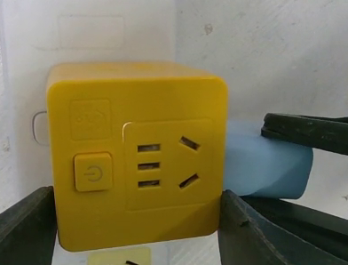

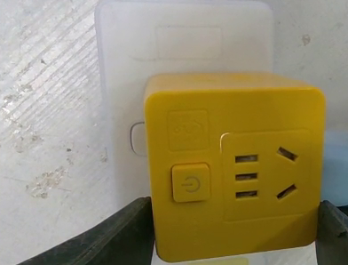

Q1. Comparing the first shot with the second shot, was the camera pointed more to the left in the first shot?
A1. No

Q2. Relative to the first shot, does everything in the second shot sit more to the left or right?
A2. Right

